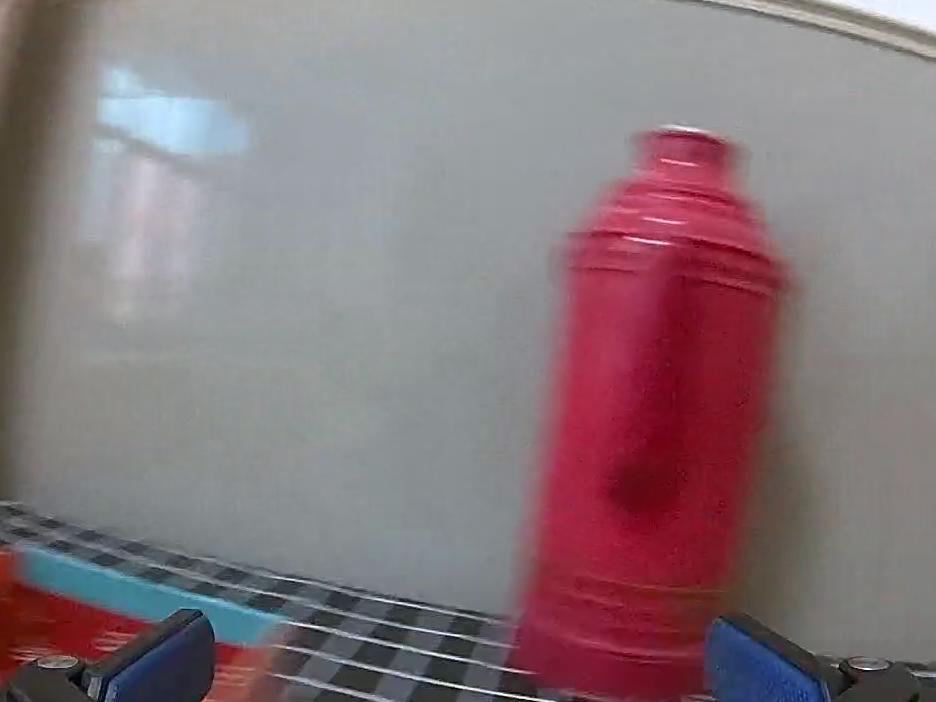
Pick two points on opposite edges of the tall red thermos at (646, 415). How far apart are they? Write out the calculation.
True size ≈ 13.5 cm
Edge pixels: (550, 402), (761, 432)
Size in the image = √((761 - 550)² + (432 - 402)²) = 213 px
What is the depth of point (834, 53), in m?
0.527
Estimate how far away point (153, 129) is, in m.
0.620
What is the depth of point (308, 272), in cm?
60.3
